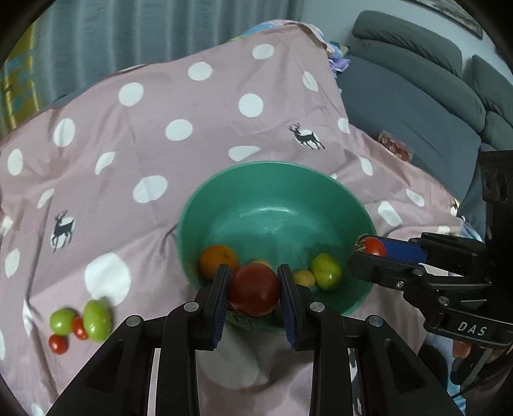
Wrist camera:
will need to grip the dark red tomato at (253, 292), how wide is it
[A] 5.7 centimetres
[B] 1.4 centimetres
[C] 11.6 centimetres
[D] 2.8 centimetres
D
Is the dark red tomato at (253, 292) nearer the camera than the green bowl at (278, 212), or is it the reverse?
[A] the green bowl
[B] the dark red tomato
B
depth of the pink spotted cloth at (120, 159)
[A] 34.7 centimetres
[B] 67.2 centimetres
A
